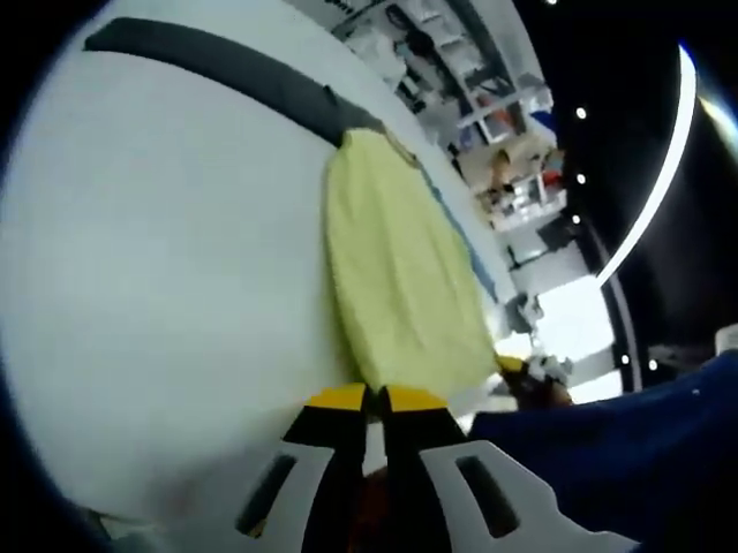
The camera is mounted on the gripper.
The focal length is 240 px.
**Question:** Estimate the true distance between the point at (x=532, y=220) and the point at (x=456, y=358).
Options: 5374 millimetres | 7526 millimetres
**Answer:** 5374 millimetres

**Question:** Estimate the true distance between the point at (x=406, y=308) and the point at (x=362, y=247).
Options: 29 millimetres | 58 millimetres | 7 millimetres | 15 millimetres
**Answer:** 58 millimetres

**Question:** Estimate the true distance between the point at (x=468, y=218) and the point at (x=571, y=322).
Options: 2685 millimetres | 4795 millimetres
**Answer:** 4795 millimetres

**Question:** what depth is the point at (x=532, y=220) at
Options: 4324 millimetres | 2105 millimetres
**Answer:** 4324 millimetres

